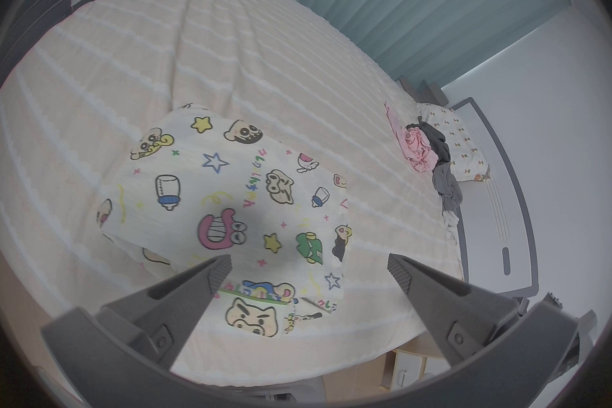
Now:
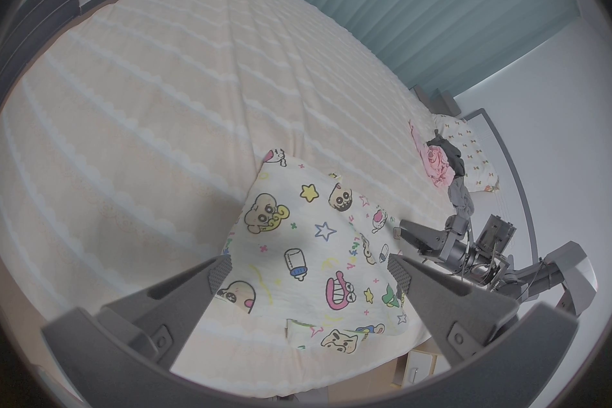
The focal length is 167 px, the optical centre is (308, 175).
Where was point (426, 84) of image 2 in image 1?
[412, 75]
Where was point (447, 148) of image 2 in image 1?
[429, 131]
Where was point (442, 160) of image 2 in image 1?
[422, 142]
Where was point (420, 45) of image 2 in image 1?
[402, 33]
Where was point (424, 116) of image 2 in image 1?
[407, 103]
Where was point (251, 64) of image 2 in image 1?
[196, 39]
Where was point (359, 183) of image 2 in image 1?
[300, 145]
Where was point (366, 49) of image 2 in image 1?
[343, 36]
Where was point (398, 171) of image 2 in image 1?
[361, 144]
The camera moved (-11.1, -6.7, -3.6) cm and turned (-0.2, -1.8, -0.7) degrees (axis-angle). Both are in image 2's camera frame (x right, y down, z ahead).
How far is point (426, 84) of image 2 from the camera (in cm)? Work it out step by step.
Match in image 1: (412, 75)
Lens distortion: too large to triangulate
Depth ≈ 133.9 cm
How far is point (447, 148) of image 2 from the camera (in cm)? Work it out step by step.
Match in image 1: (429, 131)
Lens distortion: too large to triangulate
Depth ≈ 69.2 cm
